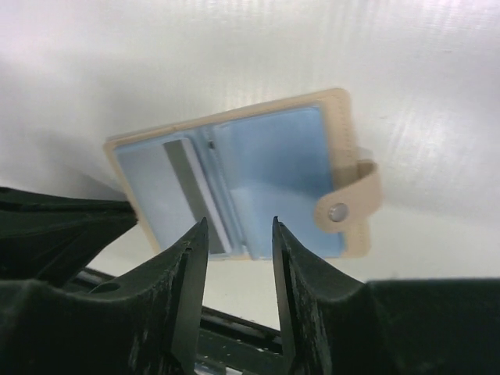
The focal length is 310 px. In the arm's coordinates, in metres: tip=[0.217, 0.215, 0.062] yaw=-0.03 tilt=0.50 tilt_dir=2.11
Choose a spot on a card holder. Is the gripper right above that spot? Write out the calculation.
Card holder: pixel (244, 167)
Where the gripper would land: (265, 186)
Gap right in the picture: about -0.013 m
Gap up in the picture: about 0.012 m
Picture right, in the arm's axes = (cos(yaw), sin(yaw)) = (cos(-0.03), sin(-0.03)) = (1.000, -0.030)
Picture up, in the arm's axes = (-sin(yaw), cos(yaw)) = (0.030, 1.000)
Move = gap right * picture right + gap up * picture up = -0.013 * (1.000, -0.030) + 0.012 * (0.030, 1.000) = (-0.013, 0.012) m
Goal = tip + move = (0.217, 0.215) + (-0.013, 0.012) = (0.204, 0.227) m
Distance to move = sqrt((-0.013)^2 + 0.012^2) = 0.018 m
Lined up (within 0.02 m)? 0.018 < 0.02, so yes
